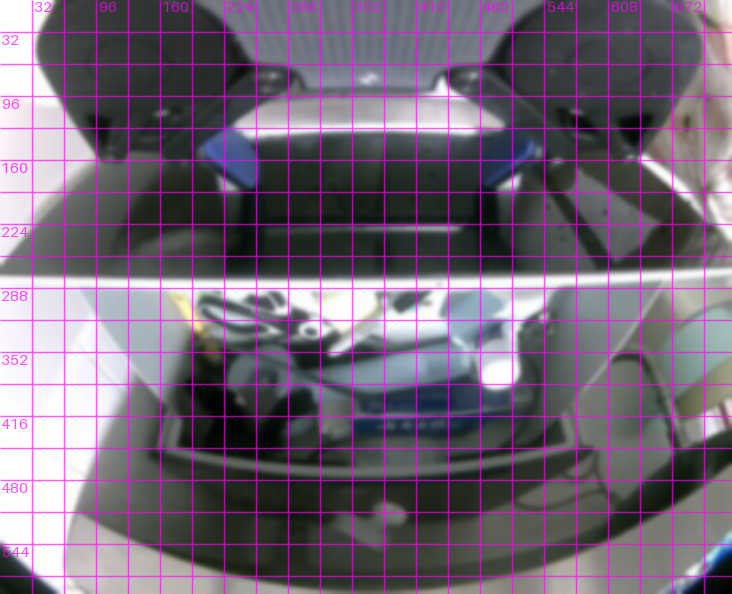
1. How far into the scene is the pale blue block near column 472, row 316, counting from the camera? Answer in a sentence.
The photo places the pale blue block near column 472, row 316 at a depth of 27.6 centimetres.
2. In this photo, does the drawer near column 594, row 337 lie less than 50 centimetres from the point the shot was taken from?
Yes.
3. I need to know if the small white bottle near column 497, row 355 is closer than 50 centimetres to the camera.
Yes.
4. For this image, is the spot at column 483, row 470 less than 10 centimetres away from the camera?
No.
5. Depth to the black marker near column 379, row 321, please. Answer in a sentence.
As far as I can tell, the black marker near column 379, row 321 is 28.0 centimetres from the camera.
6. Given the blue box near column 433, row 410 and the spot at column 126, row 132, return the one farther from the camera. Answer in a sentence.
In this photo, of the blue box near column 433, row 410 and the spot at column 126, row 132, the more distant one is the blue box near column 433, row 410.
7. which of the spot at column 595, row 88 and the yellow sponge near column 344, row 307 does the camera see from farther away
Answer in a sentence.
In terms of distance to the camera, between the spot at column 595, row 88 and the yellow sponge near column 344, row 307 the larger belongs to the yellow sponge near column 344, row 307.
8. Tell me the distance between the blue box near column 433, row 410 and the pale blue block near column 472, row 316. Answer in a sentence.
The 3D distance between the blue box near column 433, row 410 and the pale blue block near column 472, row 316 comes to 12.9 centimetres.
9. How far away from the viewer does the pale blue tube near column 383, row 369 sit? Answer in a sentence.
The camera sees the pale blue tube near column 383, row 369 at a depth of 32.5 centimetres.
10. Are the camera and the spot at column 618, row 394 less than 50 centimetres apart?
No.
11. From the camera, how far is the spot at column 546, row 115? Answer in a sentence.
The estimated depth of the spot at column 546, row 115 from the camera is 6.7 centimetres.
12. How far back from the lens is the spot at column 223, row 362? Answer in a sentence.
The scene depth at the spot at column 223, row 362 is 33.3 centimetres.
